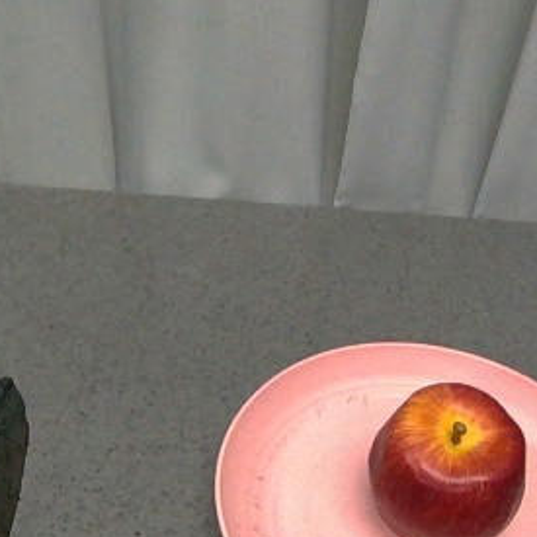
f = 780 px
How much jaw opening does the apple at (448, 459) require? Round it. 3 inches
